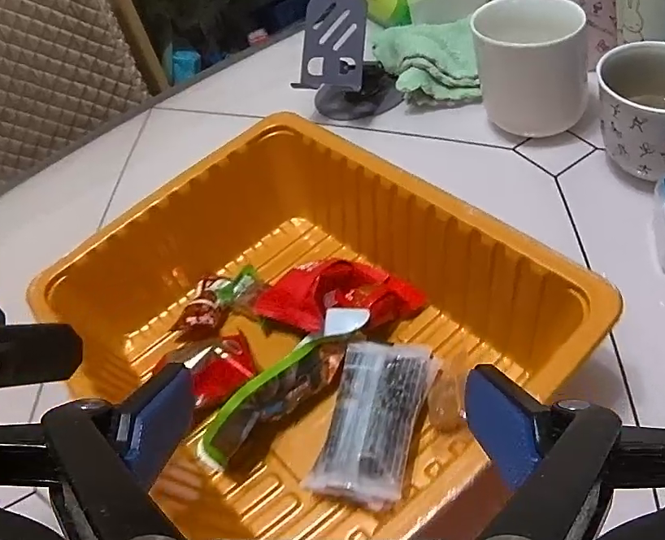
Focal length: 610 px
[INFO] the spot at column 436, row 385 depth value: 11.7in.
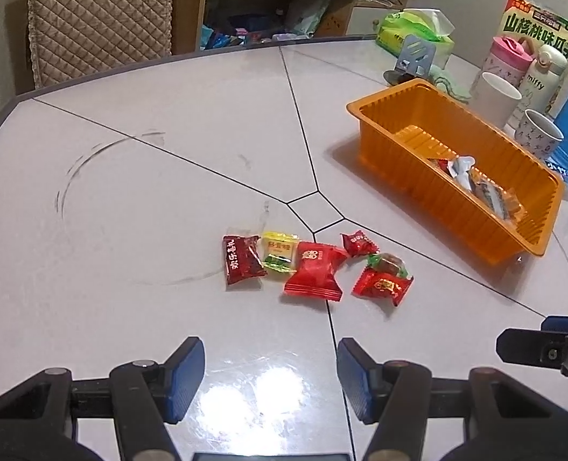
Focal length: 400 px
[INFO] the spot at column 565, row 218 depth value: 21.1in.
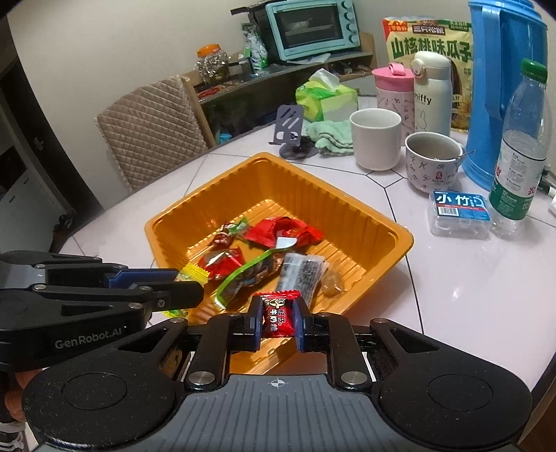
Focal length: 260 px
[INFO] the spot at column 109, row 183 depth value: 49.5in.
